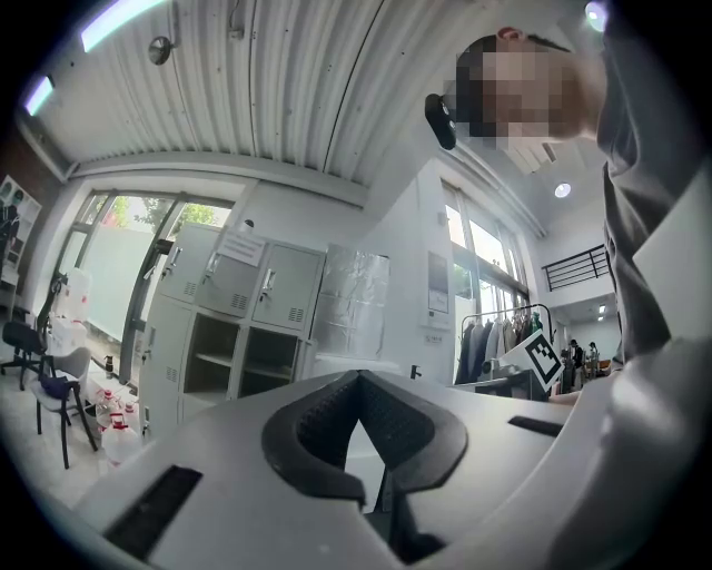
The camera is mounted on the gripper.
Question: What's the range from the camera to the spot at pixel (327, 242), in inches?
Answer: approximately 57.7 inches

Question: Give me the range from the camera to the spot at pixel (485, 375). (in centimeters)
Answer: approximately 18.9 centimeters

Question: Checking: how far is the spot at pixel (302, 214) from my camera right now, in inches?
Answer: approximately 57.8 inches

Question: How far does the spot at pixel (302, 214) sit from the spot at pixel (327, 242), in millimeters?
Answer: approximately 376 millimeters

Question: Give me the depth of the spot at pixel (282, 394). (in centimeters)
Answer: approximately 7.4 centimeters

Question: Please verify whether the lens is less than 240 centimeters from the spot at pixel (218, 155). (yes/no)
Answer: yes

